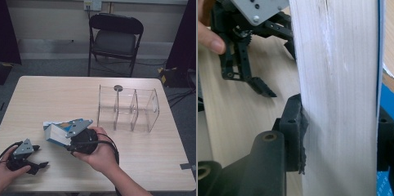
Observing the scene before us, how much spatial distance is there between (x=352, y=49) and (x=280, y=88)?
0.218m

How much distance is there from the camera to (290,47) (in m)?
0.284

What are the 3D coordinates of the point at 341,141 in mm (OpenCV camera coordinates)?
(21, 20, 81)

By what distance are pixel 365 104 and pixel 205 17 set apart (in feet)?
0.803

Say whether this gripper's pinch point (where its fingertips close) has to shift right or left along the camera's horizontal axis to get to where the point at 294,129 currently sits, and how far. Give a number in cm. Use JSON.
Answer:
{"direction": "left", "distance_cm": 2.0}

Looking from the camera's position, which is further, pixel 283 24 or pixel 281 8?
pixel 283 24

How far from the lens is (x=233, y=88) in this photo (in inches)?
11.16

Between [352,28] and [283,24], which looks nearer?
[352,28]

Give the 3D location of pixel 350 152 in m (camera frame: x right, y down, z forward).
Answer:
(0.025, 0.025, 0.080)

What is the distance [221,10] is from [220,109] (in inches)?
5.21

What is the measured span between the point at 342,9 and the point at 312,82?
3.4cm

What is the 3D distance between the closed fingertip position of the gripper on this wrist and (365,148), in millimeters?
39

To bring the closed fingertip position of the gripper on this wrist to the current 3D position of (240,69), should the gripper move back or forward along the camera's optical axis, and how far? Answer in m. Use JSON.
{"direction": "forward", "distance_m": 0.127}

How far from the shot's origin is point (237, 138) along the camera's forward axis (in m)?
0.249

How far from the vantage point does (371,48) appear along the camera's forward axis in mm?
71

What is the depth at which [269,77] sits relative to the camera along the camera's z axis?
0.296m

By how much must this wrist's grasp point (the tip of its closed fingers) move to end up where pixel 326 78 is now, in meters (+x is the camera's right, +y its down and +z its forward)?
(-0.006, -0.015, -0.029)

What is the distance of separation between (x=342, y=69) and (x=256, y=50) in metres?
0.268

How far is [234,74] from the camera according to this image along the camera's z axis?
0.772 feet

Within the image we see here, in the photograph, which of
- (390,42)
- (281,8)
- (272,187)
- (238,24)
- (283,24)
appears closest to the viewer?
(272,187)

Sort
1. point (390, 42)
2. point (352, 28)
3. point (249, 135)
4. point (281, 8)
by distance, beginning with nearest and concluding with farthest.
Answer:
1. point (352, 28)
2. point (281, 8)
3. point (249, 135)
4. point (390, 42)

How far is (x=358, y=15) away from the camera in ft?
0.231

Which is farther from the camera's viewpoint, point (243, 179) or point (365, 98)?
point (365, 98)

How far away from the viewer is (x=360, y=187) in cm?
8.0

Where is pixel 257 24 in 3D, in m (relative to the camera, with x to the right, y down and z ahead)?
(-0.038, -0.076, 0.186)

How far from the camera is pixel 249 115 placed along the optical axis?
264 mm
